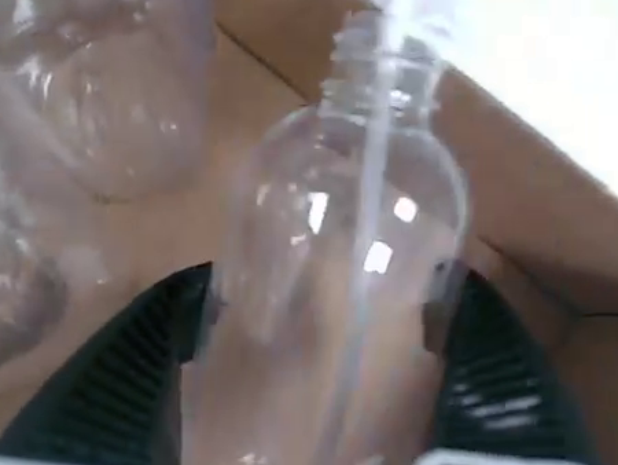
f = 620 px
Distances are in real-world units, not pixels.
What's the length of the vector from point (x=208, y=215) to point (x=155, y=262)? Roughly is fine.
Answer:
about 0.02 m
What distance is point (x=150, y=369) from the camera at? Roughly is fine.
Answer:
about 0.10 m
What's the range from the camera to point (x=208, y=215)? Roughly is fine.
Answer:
about 0.17 m
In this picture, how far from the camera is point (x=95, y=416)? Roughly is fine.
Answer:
about 0.09 m
